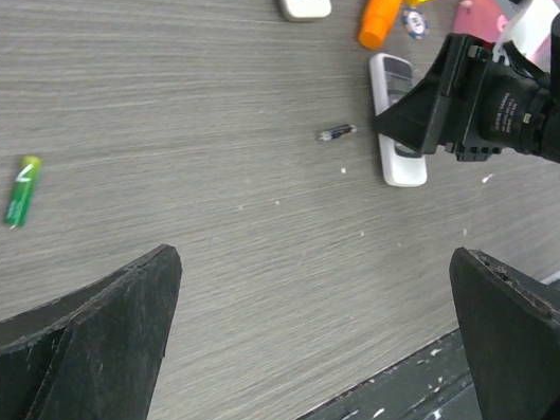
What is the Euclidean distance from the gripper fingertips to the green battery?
8.6 inches
